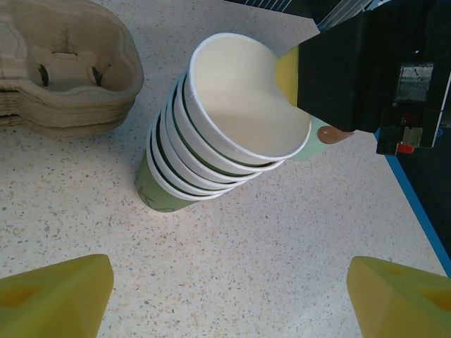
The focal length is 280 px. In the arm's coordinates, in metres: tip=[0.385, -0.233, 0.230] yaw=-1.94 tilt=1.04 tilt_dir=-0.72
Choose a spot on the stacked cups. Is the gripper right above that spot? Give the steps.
Stacked cups: pixel (232, 120)
Where the gripper would land: (114, 292)
Offset right in the picture ≈ 0.039 m
Offset up in the picture ≈ 0.118 m
Picture right, in the arm's axes = (cos(yaw), sin(yaw)) = (cos(-1.94), sin(-1.94)) = (-0.361, -0.933)
Picture up, in the arm's axes = (-sin(yaw), cos(yaw)) = (0.933, -0.361)
Move = offset right × picture right + offset up × picture up = 0.039 × (-0.361, -0.933) + 0.118 × (0.933, -0.361) = (0.096, -0.079) m
Goal = tip + move = (0.385, -0.233) + (0.096, -0.079) = (0.481, -0.312) m
Length of the move = √(0.096² + (-0.079)²) = 0.124 m
Lined up (within 0.02 m)? 0.124 ≥ 0.02, so no
